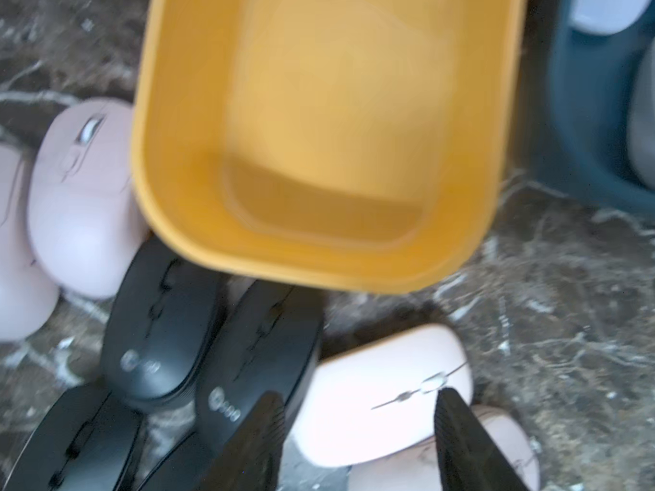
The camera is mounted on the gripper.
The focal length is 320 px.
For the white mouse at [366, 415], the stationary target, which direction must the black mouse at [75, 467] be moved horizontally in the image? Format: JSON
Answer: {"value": "right"}
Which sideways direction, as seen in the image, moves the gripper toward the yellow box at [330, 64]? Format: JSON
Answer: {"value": "left"}
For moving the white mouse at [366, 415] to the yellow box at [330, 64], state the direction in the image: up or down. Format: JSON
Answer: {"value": "up"}
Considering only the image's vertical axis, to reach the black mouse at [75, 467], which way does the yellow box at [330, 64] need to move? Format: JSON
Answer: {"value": "down"}
